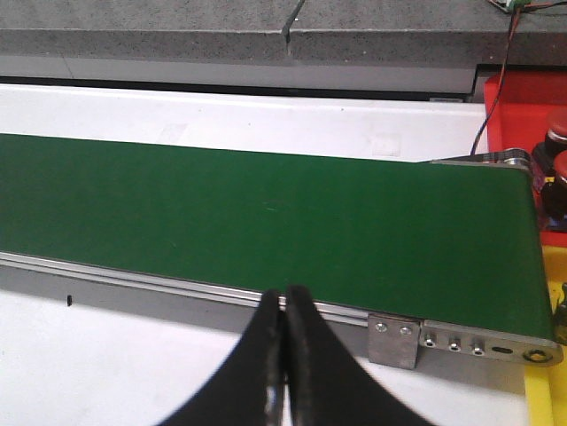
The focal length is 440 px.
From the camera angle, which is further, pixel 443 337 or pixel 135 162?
pixel 135 162

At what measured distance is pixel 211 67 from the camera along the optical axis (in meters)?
0.605

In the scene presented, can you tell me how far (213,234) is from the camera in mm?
353

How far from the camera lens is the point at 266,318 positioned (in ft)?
0.309

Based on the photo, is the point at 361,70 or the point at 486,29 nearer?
the point at 486,29

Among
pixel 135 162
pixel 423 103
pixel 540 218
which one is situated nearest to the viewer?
pixel 540 218

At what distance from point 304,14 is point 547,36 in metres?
0.268

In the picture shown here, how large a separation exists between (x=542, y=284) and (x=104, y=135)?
53.3 centimetres

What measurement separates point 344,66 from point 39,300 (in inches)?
16.77

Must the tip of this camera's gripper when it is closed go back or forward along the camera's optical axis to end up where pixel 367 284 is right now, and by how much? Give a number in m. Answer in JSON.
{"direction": "forward", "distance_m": 0.186}

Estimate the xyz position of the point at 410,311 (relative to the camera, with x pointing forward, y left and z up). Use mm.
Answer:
(284, -84, -71)

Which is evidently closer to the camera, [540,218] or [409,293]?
[409,293]

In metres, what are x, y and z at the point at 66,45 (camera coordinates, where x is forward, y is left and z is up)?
(0.634, 0.310, 0.226)

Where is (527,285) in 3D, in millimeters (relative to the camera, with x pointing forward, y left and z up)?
(286, -160, -54)

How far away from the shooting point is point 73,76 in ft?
2.266

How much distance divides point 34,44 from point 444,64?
0.574 m

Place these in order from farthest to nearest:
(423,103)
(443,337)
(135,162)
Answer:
(423,103), (135,162), (443,337)

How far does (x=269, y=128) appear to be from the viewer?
0.557 metres

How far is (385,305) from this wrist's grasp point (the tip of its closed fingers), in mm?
188

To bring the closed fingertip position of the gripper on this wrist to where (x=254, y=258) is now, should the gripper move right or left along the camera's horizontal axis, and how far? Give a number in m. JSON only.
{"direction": "left", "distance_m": 0.023}

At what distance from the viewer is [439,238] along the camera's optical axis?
12.64 inches

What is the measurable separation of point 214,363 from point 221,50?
0.386 m

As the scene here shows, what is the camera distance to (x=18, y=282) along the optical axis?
44.0 centimetres

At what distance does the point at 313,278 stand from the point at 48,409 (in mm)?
236

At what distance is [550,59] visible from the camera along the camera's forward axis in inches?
18.17

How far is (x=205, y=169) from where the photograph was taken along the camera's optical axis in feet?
1.345

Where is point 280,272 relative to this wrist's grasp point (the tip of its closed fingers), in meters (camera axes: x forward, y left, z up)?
(0.203, 0.003, -0.019)
